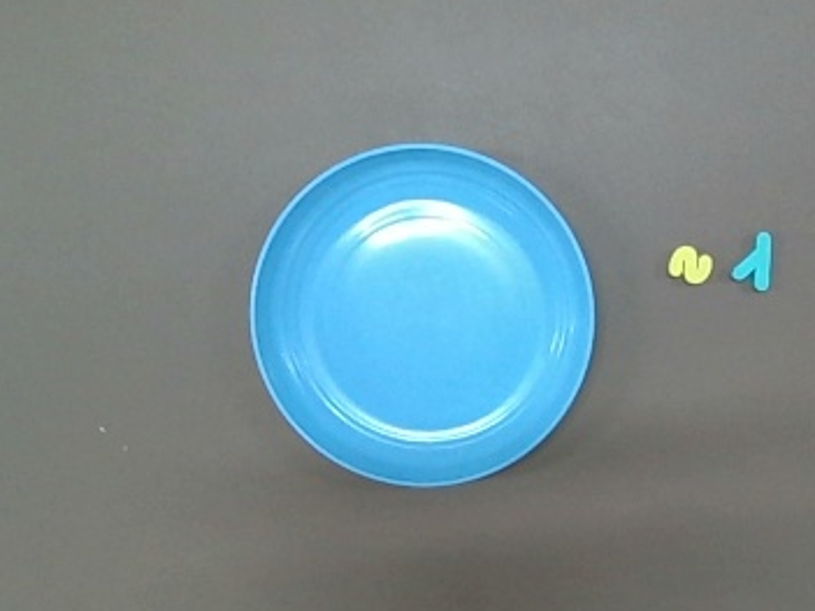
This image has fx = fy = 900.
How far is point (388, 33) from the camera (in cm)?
52.1
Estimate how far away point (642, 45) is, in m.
0.523
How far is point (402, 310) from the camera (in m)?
0.533
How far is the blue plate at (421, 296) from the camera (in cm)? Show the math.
Actual span ≈ 19.6 cm
Opposite edges: (251, 314), (593, 314)
Span in the image = 593 - 251 = 342 px
Depth = focal length * actual span / span in the image = 900 * 19.6 / 342 = 51.6 cm
